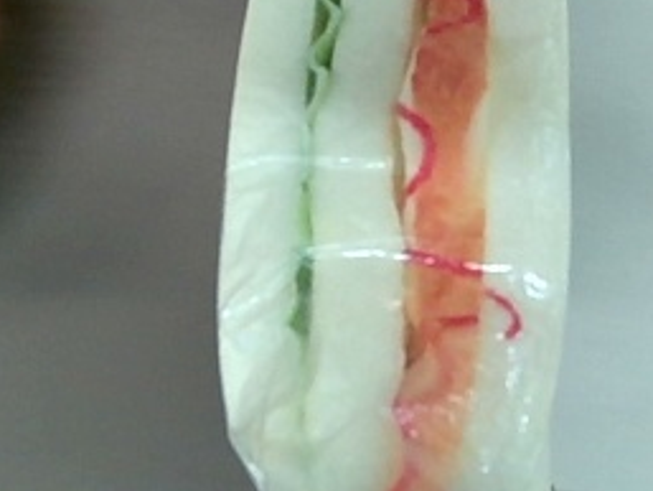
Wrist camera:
which of the spot at pixel (29, 108) and the spot at pixel (445, 354) does the camera see from farther away
the spot at pixel (29, 108)
For this image, determine the depth of the spot at pixel (80, 176).
35.2cm
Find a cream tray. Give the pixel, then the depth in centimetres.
cream tray not visible
